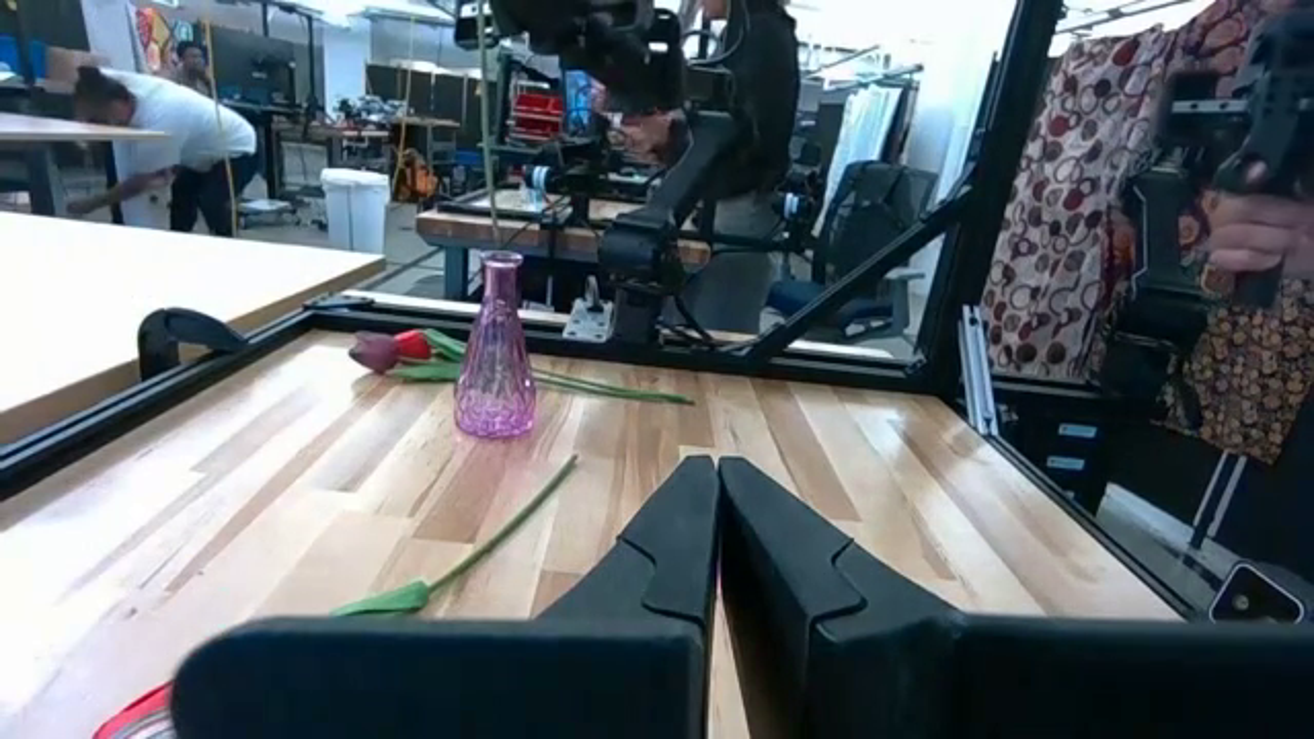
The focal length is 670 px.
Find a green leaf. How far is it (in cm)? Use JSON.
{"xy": [407, 598], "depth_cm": 35.5}
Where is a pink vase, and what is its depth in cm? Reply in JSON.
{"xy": [495, 386], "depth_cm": 53.7}
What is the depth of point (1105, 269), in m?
2.69
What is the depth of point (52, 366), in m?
0.59
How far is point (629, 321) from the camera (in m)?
0.77
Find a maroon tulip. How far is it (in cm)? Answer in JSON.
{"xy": [376, 356], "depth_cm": 64.9}
